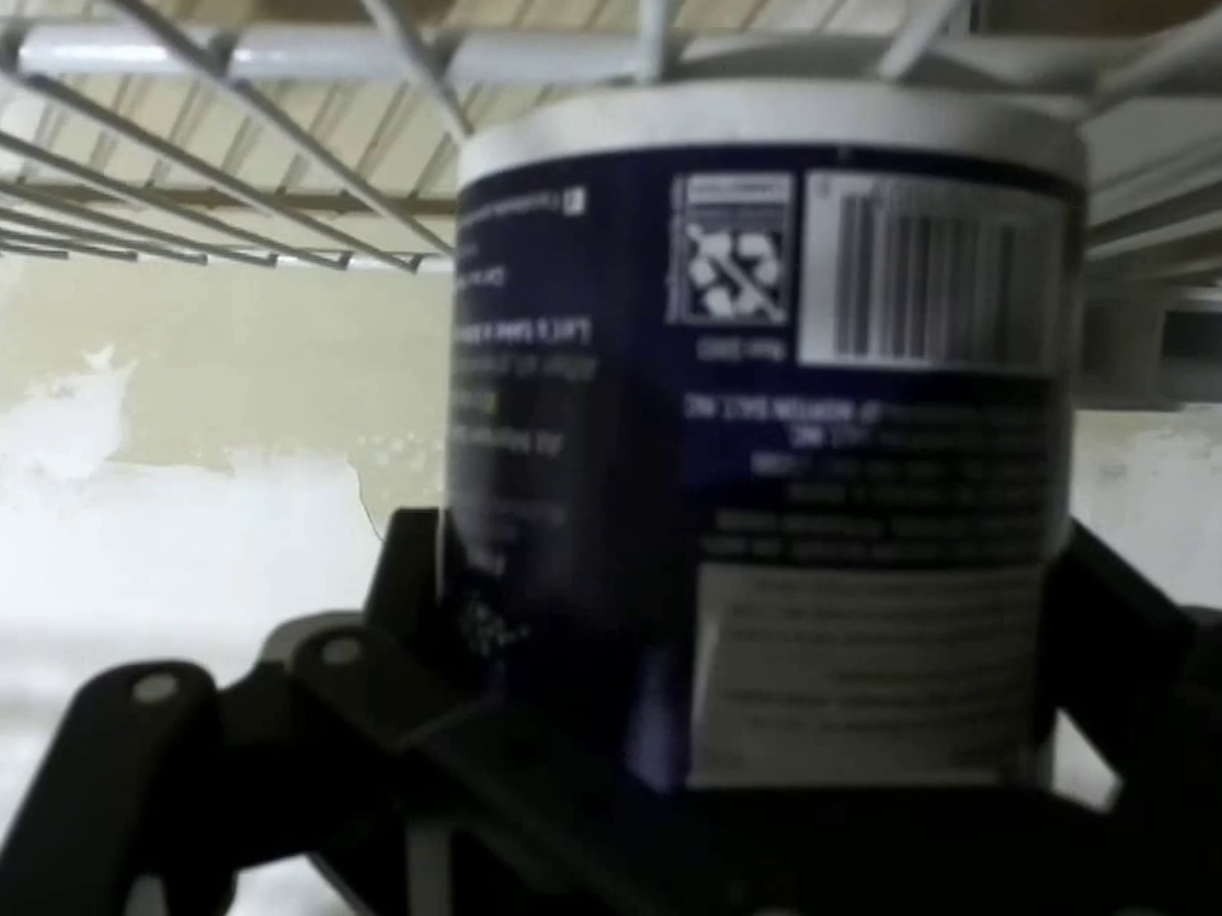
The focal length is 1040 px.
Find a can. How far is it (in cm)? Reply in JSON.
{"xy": [769, 258], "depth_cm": 10.9}
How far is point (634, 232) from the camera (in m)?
0.112
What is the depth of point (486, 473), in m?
0.127
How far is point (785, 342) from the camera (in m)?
0.109
